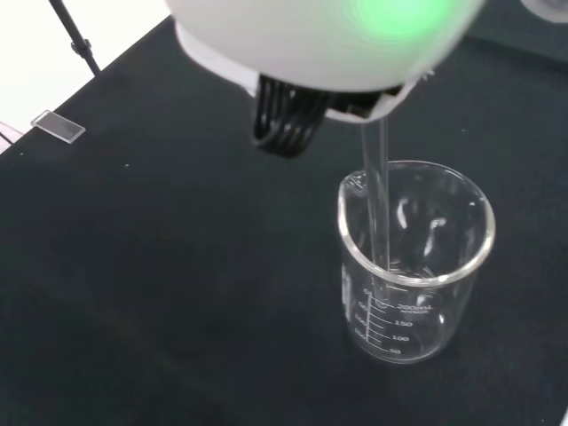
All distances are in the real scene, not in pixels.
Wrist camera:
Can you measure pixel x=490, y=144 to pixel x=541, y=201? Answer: ~2.3 inches
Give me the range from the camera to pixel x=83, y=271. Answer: ~14.2 inches
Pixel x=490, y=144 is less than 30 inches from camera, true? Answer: Yes
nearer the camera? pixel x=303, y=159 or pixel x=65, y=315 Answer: Pixel x=65, y=315
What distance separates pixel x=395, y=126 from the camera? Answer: ~16.2 inches
